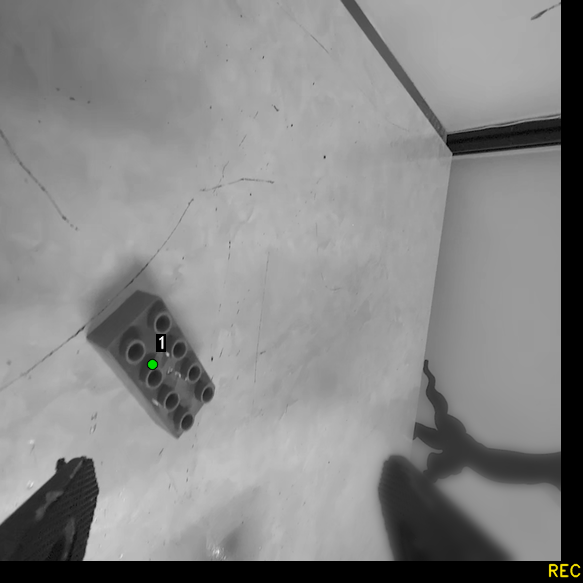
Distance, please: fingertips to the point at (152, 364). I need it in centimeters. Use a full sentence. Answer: The point at (152, 364) is located 6.5 centimeters from the end effector's fingertips.
